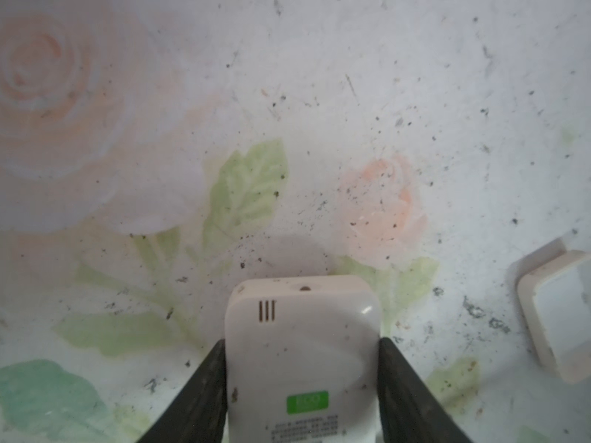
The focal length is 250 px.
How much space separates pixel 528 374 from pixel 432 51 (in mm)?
163

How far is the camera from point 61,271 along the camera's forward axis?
0.107 metres

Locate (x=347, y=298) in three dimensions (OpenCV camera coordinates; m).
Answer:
(0.018, 0.025, 0.085)

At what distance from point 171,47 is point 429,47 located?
4.50 inches

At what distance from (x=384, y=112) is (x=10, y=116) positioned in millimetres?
154

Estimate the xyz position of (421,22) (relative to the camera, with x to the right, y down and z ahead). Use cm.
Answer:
(5.8, -8.6, 11.0)

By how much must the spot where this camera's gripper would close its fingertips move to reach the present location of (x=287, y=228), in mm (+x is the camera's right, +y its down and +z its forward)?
(-7, -45, 17)

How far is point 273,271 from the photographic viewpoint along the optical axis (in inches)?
4.49

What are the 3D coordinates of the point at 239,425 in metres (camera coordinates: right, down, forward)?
(-0.018, 0.061, 0.082)

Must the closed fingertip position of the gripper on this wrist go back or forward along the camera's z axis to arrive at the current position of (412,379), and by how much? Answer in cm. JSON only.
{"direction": "back", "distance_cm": 2.2}

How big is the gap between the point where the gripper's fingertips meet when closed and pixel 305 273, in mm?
32

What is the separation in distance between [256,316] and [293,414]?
0.033 metres

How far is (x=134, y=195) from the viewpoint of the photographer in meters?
0.107

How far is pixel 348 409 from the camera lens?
0.282 ft

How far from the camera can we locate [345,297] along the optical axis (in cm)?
8.5

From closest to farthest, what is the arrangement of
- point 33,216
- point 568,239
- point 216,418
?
1. point 216,418
2. point 33,216
3. point 568,239

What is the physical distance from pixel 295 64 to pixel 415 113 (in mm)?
59

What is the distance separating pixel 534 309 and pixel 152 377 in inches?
7.07

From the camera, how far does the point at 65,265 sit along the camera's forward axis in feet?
0.352

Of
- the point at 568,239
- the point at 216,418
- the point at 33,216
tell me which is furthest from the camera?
the point at 568,239

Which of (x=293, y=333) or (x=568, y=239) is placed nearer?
(x=293, y=333)

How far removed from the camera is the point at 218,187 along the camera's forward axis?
0.109 m

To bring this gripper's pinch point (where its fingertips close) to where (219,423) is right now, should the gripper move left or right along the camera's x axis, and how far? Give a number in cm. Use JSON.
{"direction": "left", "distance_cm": 2.7}

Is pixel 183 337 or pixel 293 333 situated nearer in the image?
pixel 293 333

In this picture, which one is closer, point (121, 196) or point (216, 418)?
point (216, 418)

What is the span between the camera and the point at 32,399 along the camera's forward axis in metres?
0.111

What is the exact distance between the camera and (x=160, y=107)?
10.5 cm
